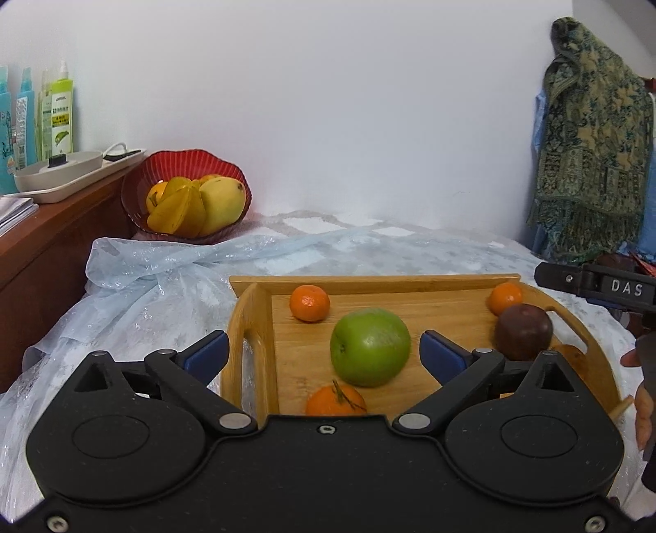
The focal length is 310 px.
To stretch a string straight from the camera to one object, which needs the longer string, the dark purple round fruit at (x=524, y=331) or the yellow starfruit?
The yellow starfruit.
Shifting my gaze from the yellow starfruit to the stemmed tangerine at (x=336, y=400) in this shot, do my eyes move right or left?
Right.
Moving at the same steady speed straight from the camera, which could the gripper reach first, the yellow starfruit or the dark purple round fruit at (x=524, y=331)?
The dark purple round fruit.
Which side of centre, right or left, is the only one the yellow starfruit is absent from?
Right.
If the stemmed tangerine at (x=336, y=400) started tipping sideways toward the dark purple round fruit at (x=524, y=331), which side of the stemmed tangerine at (x=336, y=400), left or right as the camera sees it, would need a brace?
Right.
Two claims: the yellow mango is to the left of the dark purple round fruit at (x=524, y=331), or the yellow mango is to the right of the dark purple round fruit at (x=524, y=331), from the camera's view. Which direction appears in the true claim: left or right?
Left.
